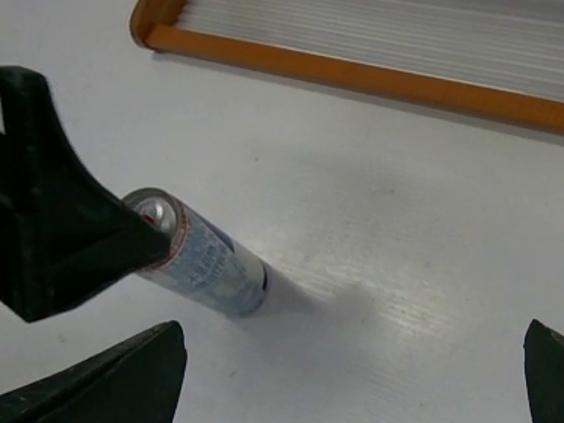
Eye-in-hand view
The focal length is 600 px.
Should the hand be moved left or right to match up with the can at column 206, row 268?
left
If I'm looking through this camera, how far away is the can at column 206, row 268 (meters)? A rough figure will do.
0.38
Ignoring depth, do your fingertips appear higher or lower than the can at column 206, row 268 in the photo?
lower
